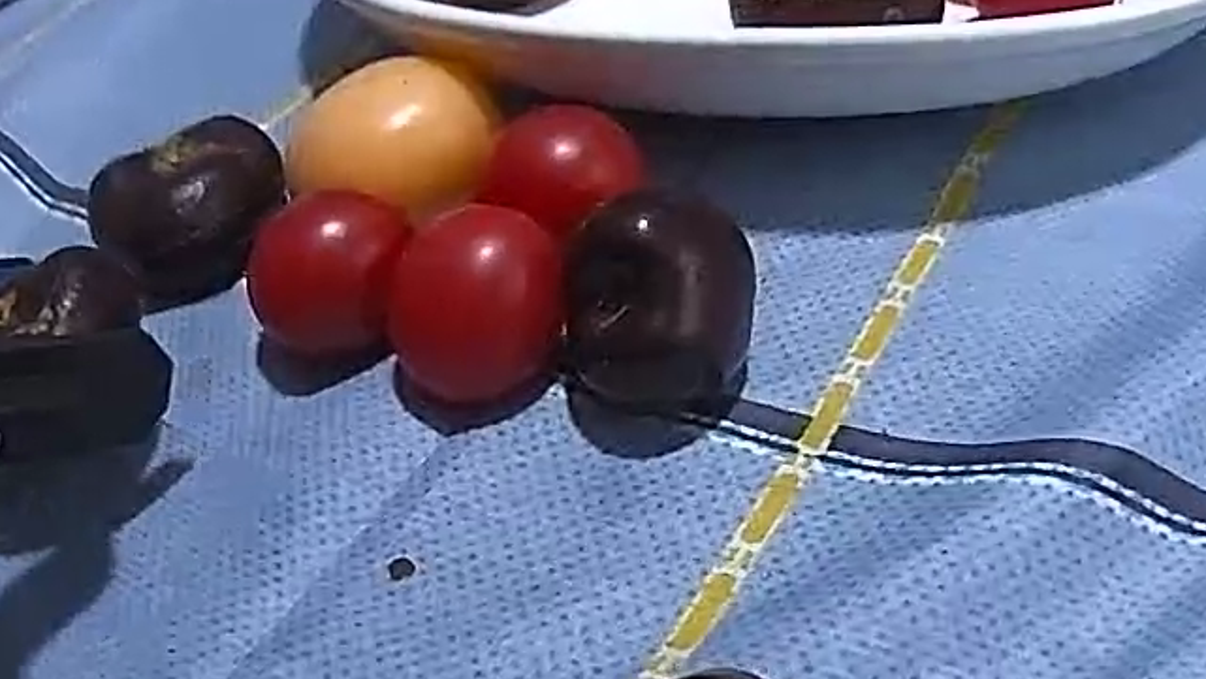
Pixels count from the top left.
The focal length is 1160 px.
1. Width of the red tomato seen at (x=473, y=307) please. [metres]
0.028
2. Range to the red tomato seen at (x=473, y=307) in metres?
0.174
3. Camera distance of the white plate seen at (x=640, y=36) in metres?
0.188
